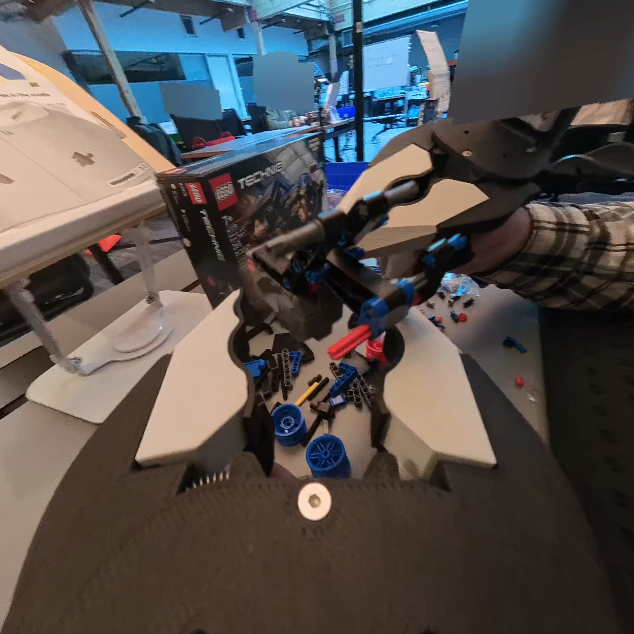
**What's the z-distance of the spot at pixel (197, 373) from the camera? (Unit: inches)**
3.2 inches

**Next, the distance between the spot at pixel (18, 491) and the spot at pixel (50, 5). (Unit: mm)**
7932 millimeters

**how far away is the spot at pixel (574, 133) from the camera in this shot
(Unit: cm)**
121.1 centimeters

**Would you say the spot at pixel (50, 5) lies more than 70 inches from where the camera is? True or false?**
true

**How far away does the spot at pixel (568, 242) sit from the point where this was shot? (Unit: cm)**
22.4 centimeters

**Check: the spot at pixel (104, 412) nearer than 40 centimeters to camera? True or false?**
true

